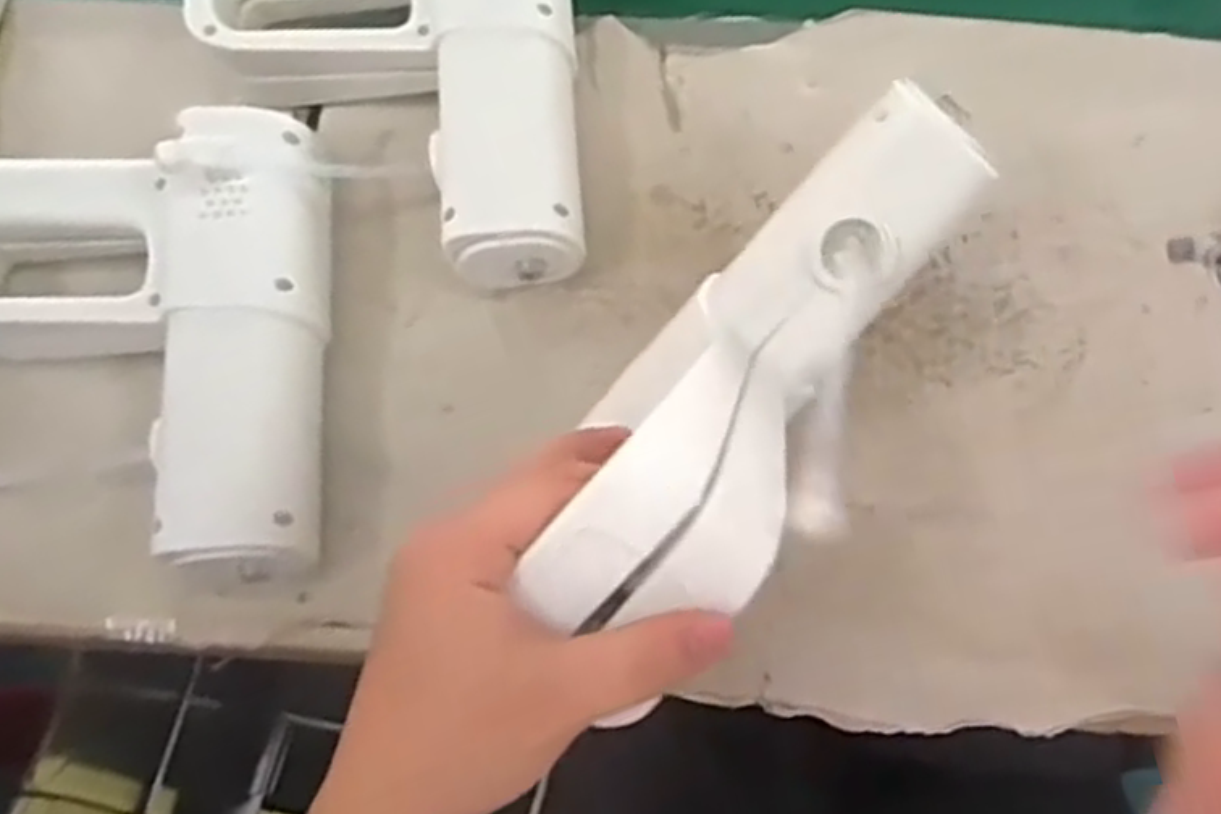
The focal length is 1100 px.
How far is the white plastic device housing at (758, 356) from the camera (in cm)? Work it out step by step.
Opposite edges: (981, 145), (547, 628)
Real span ≈ 21.9 cm
Apparent span = √((981 − 547)² + (628 − 145)²) = 649 px
Distance from the camera = focal length × real span ÷ apparent span = 1100 × 21.9 ÷ 649 = 37.1 cm
